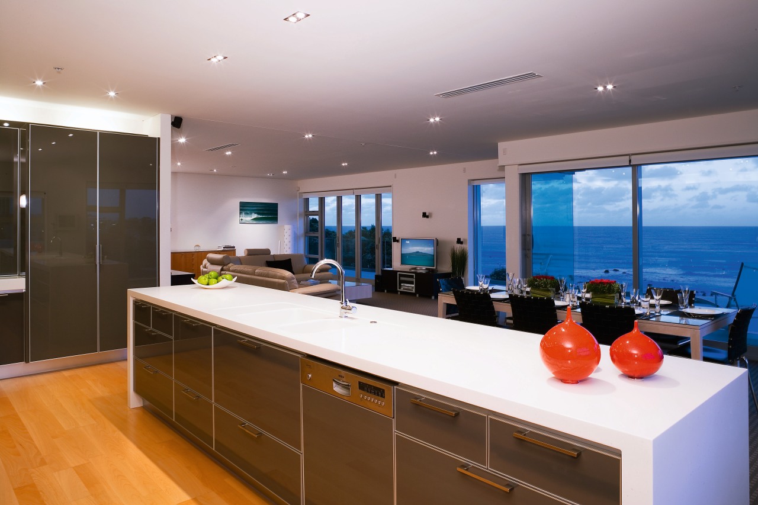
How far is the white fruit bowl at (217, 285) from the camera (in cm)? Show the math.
Endpoints: (192, 281), (235, 279)
True size ≈ 36.2 cm
Size in the image = √((235 − 192)² + (281 − 279)²) = 43 px
Focal length ≈ 500 px
Distance = focal length × true size / size in the image = 500 × 36.2 / 43 = 420.9 cm
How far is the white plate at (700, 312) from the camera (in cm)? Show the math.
Endpoints: (682, 310), (723, 312)
True size ≈ 33.9 cm
Size in the image = √((723 − 682)² + (312 − 310)²) = 41 px
Distance = focal length × true size / size in the image = 500 × 33.9 / 41 = 413.4 cm
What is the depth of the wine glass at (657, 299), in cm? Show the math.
Endpoints: (657, 287), (657, 314)
True size ≈ 22.4 cm
Size in the image = 314 − 287 = 27 px
Distance = focal length × true size / size in the image = 500 × 22.4 / 27 = 414.8 cm
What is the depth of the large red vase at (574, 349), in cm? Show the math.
Endpoints: (550, 328), (588, 376)
True size ≈ 18.5 cm
Size in the image = √((588 − 550)² + (376 − 328)²) = 61 px
Distance = focal length × true size / size in the image = 500 × 18.5 / 61 = 151.6 cm
